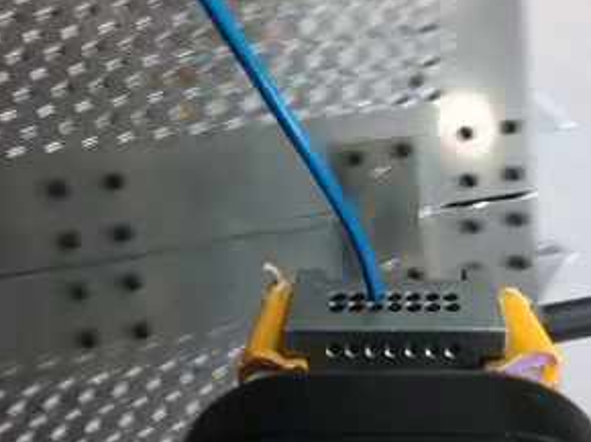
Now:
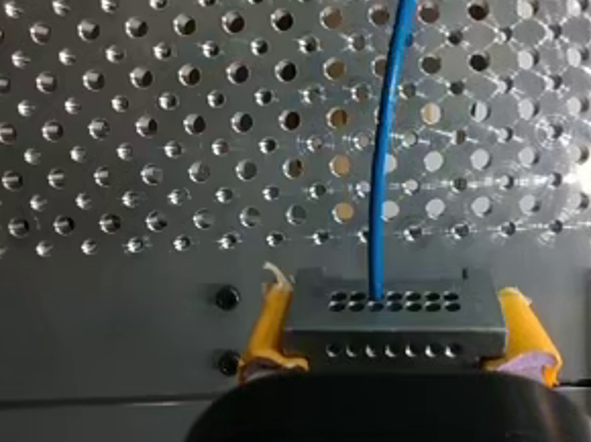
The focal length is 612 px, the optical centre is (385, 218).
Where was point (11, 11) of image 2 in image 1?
out of view
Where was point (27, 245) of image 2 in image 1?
out of view
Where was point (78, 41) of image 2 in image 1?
out of view
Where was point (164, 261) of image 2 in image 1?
[5, 161]
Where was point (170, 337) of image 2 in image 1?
[19, 219]
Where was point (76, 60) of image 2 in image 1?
out of view
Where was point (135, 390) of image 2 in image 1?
out of view
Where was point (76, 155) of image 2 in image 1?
out of view
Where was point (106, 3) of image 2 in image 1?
out of view
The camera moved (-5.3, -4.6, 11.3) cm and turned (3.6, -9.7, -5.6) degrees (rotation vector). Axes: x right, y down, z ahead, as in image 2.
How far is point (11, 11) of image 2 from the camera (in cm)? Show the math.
Same point in image 1: out of view, so can't triangulate
Depth by eye ≈ 25.4 cm
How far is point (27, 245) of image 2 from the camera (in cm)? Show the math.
Same point in image 1: out of view, so can't triangulate
Depth by eye ≈ 26.7 cm
